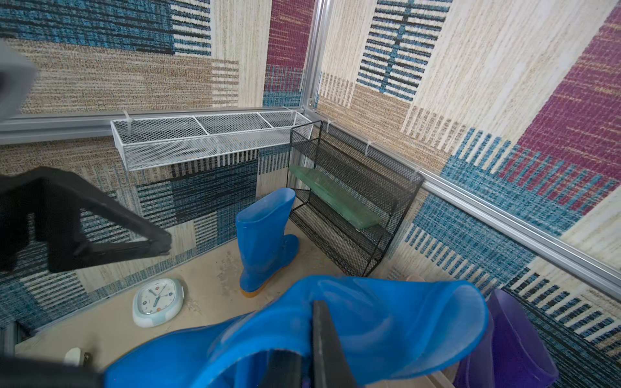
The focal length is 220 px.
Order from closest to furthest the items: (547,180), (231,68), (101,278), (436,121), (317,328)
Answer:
(317,328) < (547,180) < (436,121) < (231,68) < (101,278)

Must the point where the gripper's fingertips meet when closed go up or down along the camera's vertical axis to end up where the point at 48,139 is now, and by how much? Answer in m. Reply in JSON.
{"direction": "up", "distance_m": 0.127}

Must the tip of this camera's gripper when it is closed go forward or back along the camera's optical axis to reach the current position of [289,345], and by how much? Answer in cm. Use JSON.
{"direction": "back", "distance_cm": 2.6}

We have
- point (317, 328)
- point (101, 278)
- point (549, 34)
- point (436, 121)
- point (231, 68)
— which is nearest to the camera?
point (317, 328)

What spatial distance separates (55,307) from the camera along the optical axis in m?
0.493

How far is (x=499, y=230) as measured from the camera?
0.418 m

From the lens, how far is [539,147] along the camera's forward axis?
1.211 ft

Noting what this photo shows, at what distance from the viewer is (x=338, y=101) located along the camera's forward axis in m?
0.628

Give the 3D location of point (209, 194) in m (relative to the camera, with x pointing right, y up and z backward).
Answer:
(-0.283, -0.006, -0.633)

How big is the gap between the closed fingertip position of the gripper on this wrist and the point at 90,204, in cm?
17.6

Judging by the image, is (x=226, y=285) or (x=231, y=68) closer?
(x=231, y=68)

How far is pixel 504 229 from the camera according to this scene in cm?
41.2

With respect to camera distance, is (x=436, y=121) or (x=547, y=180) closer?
(x=547, y=180)

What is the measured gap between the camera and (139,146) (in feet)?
1.306

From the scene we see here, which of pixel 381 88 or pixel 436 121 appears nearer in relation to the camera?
pixel 436 121

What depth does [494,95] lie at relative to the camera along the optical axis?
0.390 metres

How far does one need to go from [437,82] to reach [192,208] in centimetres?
66.2

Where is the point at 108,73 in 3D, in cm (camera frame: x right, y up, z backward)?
(-33.4, 18.6, -36.6)

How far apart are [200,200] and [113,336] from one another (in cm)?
32.9

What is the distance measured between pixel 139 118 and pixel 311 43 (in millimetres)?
460

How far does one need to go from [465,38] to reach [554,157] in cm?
24.1

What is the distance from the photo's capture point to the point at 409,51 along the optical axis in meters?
0.464

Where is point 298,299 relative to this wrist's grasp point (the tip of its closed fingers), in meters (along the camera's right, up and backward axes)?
(-0.004, 0.004, -0.006)

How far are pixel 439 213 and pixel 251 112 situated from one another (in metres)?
0.526

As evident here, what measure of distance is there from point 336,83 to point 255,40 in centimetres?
23.5

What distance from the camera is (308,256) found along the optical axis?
743 millimetres

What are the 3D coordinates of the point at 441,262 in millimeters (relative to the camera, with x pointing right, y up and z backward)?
(344, -166, -555)
